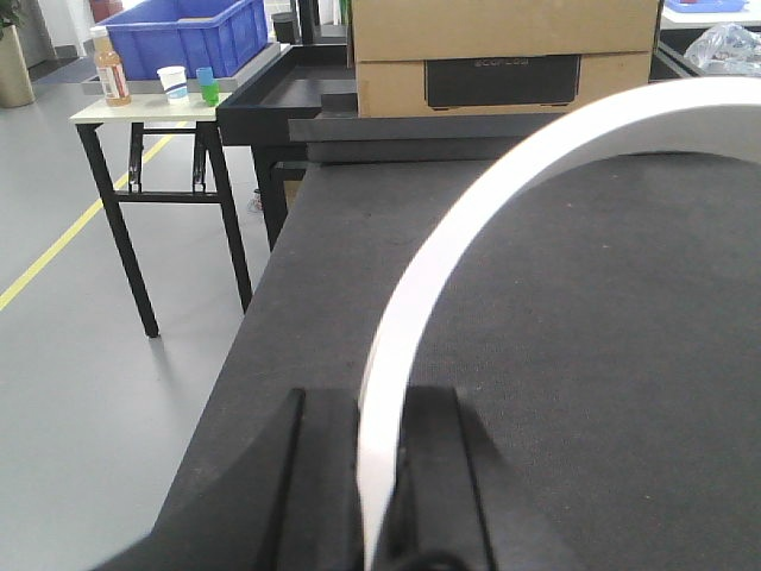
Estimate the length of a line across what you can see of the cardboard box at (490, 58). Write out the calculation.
True size ≈ 45.7 cm
Endpoints: (356, 58), (651, 58)
Size in the image = 651 - 356 = 295 px
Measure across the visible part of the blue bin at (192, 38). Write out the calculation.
True size ≈ 45.4 cm
Endpoints: (112, 41), (267, 36)
Size in the image = √((267 - 112)² + (41 - 36)²) = 155 px
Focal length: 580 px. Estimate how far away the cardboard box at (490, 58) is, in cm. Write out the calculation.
Distance from the camera = focal length × true size / size in the image = 580 × 45.7 / 295 = 89.9 cm
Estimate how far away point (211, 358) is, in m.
1.738
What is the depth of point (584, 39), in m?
0.903
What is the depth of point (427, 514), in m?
0.072
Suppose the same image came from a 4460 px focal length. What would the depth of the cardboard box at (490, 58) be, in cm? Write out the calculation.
Distance from the camera = focal length × true size / size in the image = 4460 × 45.7 / 295 = 690.9 cm
